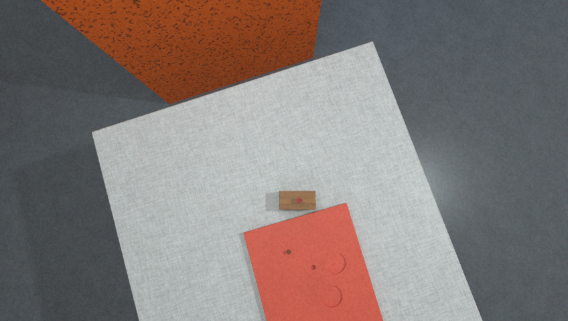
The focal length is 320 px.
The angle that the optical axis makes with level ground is 82 deg.
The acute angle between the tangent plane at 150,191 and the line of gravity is 90 deg.
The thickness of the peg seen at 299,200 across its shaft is 1 cm.
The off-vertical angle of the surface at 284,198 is 90 deg.
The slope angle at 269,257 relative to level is 0 deg.
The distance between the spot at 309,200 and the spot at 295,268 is 12 cm.
